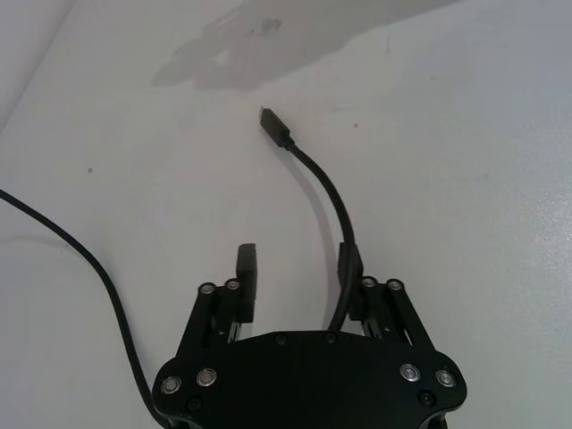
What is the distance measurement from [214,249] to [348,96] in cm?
13.2

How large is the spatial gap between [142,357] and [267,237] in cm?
9.3

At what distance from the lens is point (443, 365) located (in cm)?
10.7

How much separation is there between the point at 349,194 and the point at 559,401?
0.416 feet

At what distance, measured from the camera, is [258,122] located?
9.52 inches

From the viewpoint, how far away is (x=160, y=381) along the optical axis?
10.4cm

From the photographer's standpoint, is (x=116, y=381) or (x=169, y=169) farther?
(x=169, y=169)

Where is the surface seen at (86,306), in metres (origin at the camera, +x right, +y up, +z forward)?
(-0.121, -0.055, 0.212)

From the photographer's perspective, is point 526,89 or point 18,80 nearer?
point 526,89

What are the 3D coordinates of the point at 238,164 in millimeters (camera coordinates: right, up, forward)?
(-31, 33, 230)

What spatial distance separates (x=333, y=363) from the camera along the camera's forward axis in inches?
4.24

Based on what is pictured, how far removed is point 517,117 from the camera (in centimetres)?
19.3

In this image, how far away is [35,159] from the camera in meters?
0.297

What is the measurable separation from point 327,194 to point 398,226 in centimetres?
4.4

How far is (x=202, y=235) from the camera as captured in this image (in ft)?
0.696

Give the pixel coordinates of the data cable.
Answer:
(330, 190)

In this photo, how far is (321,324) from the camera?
17.2 cm

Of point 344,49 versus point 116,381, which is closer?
point 116,381
